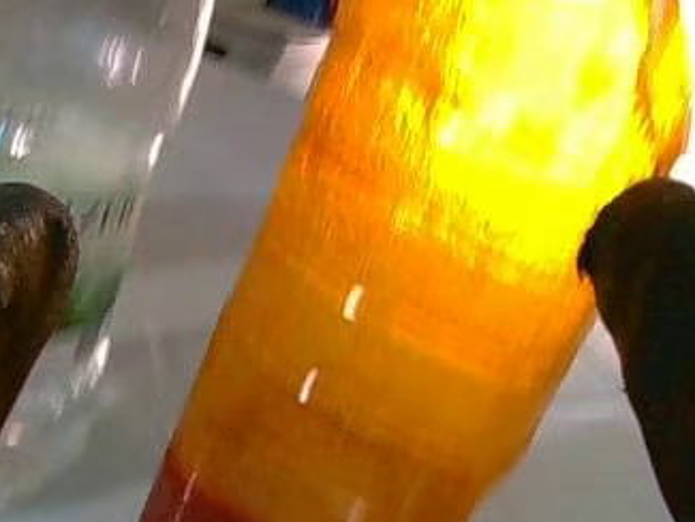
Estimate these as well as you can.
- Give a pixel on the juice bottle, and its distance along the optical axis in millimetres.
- column 424, row 277, 117 mm
